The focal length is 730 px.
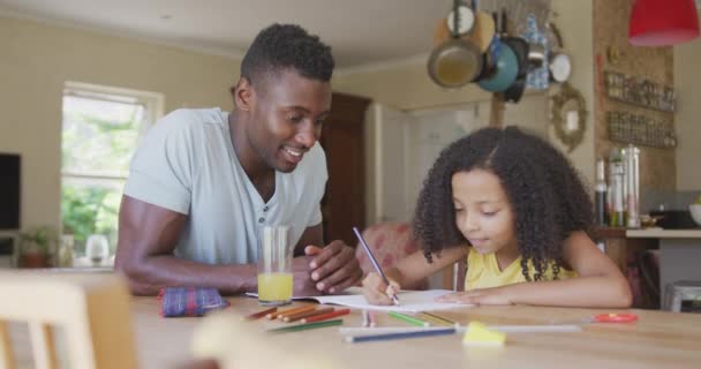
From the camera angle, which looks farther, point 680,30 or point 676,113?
point 676,113

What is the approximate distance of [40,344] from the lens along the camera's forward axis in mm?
469

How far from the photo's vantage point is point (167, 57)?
684cm

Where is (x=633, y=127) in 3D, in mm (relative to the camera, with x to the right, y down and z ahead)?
(1930, -389, 4984)

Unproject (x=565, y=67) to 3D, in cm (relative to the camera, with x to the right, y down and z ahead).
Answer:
(138, -75, 470)

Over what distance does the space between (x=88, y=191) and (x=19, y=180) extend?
67 centimetres

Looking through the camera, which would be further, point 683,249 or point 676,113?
point 676,113

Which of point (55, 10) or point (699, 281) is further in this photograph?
point (55, 10)

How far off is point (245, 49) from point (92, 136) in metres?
1.72

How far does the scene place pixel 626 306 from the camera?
1287 mm

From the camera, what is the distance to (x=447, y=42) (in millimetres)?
4676

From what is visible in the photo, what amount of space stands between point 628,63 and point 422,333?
4643 mm

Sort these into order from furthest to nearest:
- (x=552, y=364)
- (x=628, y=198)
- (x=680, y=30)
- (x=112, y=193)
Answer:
(x=112, y=193) → (x=628, y=198) → (x=680, y=30) → (x=552, y=364)

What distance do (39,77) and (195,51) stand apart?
5.07ft

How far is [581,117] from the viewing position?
465 centimetres

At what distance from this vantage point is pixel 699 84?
19.2 feet

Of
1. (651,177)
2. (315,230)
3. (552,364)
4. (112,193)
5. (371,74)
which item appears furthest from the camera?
(371,74)

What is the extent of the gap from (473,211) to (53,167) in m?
5.29

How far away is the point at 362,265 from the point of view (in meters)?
2.57

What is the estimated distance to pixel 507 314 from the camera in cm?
112

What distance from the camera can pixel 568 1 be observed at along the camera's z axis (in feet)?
15.8

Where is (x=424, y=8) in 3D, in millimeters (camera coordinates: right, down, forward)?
(587, -1387, 5766)

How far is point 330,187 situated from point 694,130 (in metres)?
3.37
